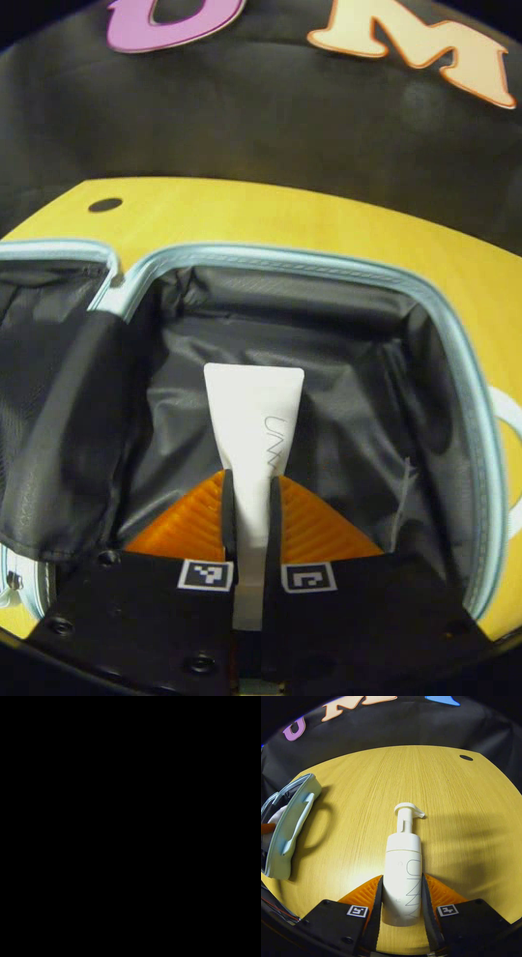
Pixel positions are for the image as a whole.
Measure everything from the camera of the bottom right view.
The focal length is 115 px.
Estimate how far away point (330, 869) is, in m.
0.152
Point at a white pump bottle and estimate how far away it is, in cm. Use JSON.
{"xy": [403, 869], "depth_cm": 11.8}
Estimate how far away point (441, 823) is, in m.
0.174
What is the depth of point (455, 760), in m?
0.278
